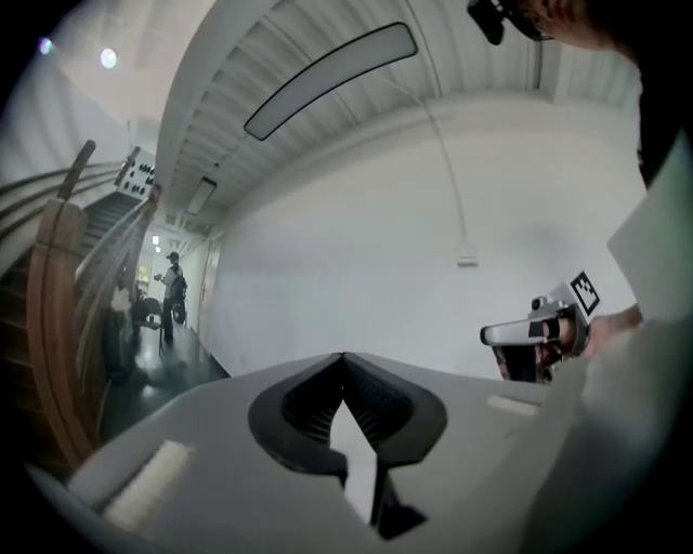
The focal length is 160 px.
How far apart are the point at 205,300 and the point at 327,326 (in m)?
3.144

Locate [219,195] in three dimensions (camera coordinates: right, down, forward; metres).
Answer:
(-2.183, -1.388, 2.258)

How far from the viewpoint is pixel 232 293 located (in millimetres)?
1817

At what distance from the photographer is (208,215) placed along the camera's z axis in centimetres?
271.2

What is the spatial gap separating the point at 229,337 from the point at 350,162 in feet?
7.505

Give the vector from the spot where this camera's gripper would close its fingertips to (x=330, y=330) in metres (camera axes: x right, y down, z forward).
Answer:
(-0.092, 0.276, 0.822)

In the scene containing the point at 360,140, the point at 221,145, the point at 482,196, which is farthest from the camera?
the point at 221,145

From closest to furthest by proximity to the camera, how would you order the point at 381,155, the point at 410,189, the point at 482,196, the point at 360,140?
the point at 482,196
the point at 410,189
the point at 381,155
the point at 360,140

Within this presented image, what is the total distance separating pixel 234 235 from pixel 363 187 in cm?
214.1

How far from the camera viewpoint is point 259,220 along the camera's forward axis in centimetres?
175.4

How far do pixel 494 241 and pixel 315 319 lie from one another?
1.044 metres

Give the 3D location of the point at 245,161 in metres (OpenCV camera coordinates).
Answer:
(-1.242, -1.415, 1.607)

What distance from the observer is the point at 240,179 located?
6.289 ft

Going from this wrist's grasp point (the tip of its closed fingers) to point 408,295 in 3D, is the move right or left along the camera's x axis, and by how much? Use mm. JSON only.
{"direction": "right", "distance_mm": 291}

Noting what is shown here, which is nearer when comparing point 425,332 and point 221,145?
point 425,332

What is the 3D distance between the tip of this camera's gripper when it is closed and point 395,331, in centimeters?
69.7

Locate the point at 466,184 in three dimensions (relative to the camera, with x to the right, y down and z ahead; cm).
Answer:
(61.7, -46.3, 65.8)

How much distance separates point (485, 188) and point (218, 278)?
10.650ft

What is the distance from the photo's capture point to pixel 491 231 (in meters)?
0.574

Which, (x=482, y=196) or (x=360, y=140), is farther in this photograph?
(x=360, y=140)

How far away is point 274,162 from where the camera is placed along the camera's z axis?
1.676 meters

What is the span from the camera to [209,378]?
1.563 metres

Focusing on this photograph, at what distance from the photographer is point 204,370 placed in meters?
1.691

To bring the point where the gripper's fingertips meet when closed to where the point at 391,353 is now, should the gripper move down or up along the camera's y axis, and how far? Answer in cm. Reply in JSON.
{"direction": "down", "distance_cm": 32.0}

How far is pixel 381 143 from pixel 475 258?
1.037 m

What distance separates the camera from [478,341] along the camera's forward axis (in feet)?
1.745

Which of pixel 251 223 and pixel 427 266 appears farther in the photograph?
pixel 251 223
